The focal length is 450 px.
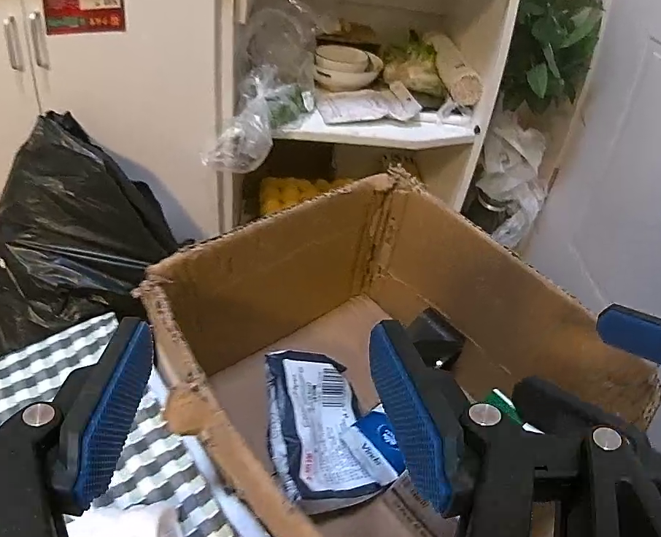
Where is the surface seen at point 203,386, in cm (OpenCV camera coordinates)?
(-6.0, 5.9, 20.8)

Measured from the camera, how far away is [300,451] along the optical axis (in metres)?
0.277

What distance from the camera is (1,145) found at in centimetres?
67.4

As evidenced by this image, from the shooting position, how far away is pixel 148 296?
24.1cm

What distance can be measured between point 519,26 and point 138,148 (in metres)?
0.761

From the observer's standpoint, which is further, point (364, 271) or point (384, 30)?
point (384, 30)

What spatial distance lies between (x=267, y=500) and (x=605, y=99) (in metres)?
1.036

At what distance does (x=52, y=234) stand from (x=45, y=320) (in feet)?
0.508

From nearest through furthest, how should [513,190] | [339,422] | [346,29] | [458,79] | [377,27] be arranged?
[339,422]
[458,79]
[346,29]
[377,27]
[513,190]

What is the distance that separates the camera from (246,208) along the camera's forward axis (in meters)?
1.053

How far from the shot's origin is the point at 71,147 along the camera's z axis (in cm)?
61.0

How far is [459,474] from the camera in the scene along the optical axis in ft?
0.239

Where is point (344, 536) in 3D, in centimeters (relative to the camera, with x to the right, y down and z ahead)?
(1.7, 19.5, 28.5)

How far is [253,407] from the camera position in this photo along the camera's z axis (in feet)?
1.151

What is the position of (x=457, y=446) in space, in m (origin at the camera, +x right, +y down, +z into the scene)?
(0.025, 0.034, 0.078)

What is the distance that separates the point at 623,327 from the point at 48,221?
0.776 m

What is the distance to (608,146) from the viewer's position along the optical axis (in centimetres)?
84.5

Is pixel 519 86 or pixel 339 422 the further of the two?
pixel 519 86

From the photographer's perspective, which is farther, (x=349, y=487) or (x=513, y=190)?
(x=513, y=190)

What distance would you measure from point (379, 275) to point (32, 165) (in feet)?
1.936

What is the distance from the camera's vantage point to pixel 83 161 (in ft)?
2.023

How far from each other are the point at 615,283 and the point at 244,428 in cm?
84.8

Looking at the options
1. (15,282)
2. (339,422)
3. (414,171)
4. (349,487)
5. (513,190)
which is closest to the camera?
(349,487)
